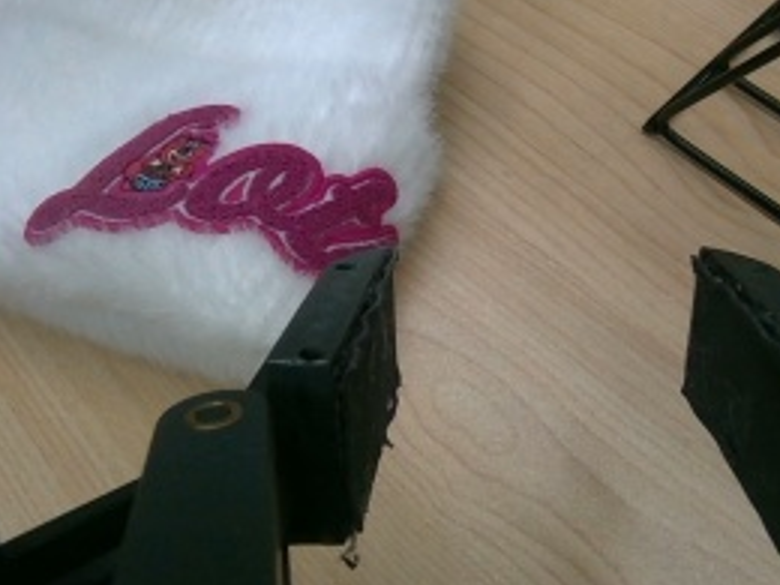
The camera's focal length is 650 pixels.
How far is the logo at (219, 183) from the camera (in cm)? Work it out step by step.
Actual span ≈ 7.0 cm
Edge pixels: (88, 171), (393, 201)
Span in the image = √((393 − 88)² + (201 − 171)²) = 306 px
Depth = focal length × actual span / span in the image = 650 × 7.0 / 306 = 14.9 cm
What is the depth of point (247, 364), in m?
0.147
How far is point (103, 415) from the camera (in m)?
0.167
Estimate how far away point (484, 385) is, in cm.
16.6
